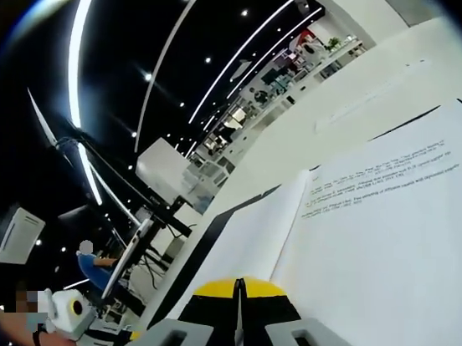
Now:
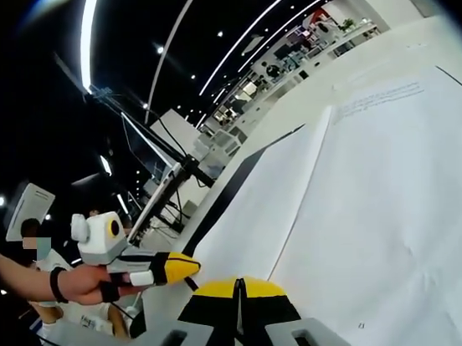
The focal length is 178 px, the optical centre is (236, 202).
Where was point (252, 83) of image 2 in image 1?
[241, 109]
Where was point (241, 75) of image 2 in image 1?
[230, 102]
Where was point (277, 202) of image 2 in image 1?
hidden
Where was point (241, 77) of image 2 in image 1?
[230, 103]
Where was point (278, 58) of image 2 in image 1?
[266, 83]
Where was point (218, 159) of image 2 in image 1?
[207, 189]
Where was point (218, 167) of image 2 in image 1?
[208, 198]
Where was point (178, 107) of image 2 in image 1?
[168, 135]
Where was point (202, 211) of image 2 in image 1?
[174, 271]
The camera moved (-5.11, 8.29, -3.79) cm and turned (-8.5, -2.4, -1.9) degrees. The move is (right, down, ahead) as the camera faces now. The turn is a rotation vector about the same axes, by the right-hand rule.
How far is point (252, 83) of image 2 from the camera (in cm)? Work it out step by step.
In image 1: (241, 109)
Lens distortion: too large to triangulate
Estimated depth ≈ 472.9 cm
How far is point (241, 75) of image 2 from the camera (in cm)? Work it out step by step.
In image 1: (230, 102)
Lens distortion: too large to triangulate
Estimated depth ≈ 471.9 cm
